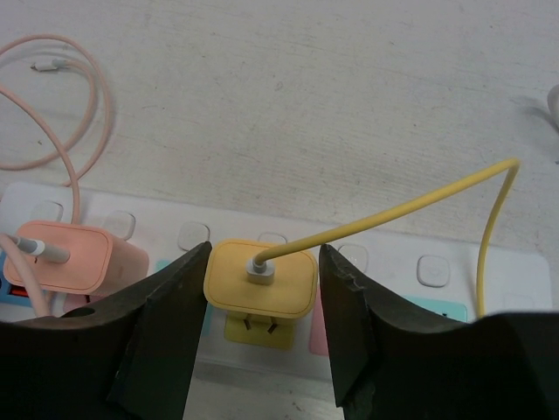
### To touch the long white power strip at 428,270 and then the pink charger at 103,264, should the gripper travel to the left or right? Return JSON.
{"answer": "left"}

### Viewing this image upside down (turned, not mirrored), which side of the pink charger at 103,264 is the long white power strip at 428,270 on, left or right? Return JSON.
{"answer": "left"}

